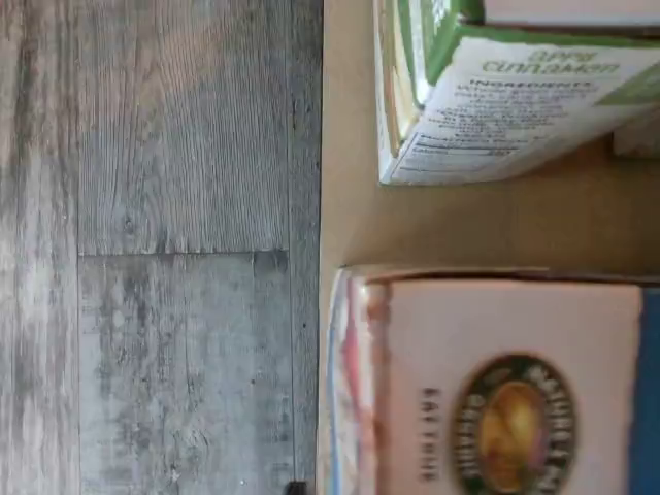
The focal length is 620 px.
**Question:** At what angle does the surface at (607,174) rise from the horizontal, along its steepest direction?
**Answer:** 0 deg

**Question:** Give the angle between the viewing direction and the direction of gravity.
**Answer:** 4 deg

